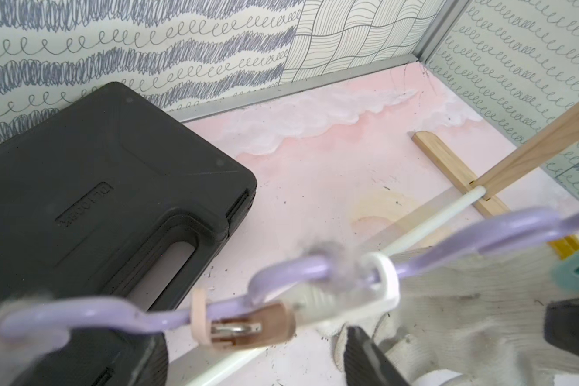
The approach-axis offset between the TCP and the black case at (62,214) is 119 millimeters.
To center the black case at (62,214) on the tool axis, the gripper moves 142 millimeters left and 31 millimeters down.
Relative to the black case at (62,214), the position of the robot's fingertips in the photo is lower.
